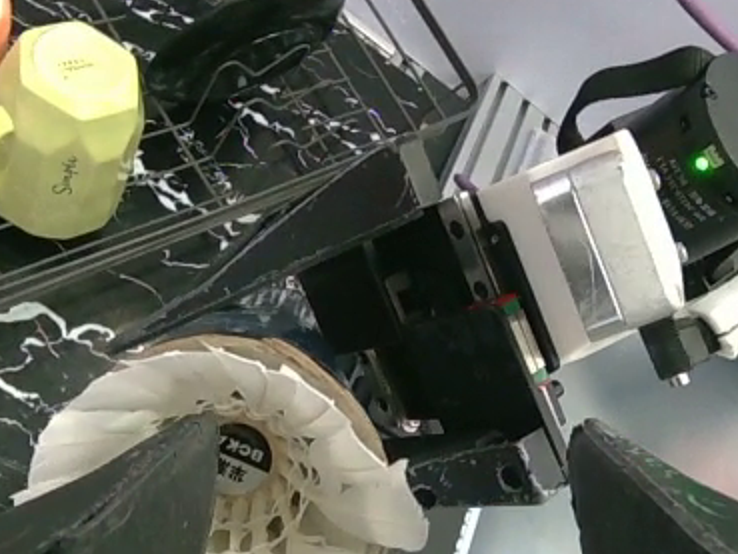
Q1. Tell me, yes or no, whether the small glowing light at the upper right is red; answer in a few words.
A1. No, it's green.

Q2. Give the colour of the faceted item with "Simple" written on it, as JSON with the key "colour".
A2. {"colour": "yellow"}

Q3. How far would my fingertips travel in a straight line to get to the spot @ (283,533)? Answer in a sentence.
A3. Measured at the fingertips, my distance to the spot @ (283,533) is 0.035 m.

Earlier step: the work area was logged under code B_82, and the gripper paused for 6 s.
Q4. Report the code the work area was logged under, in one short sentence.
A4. The work area was logged under code B_82.

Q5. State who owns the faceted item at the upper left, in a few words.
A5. Can't tell from the photo.

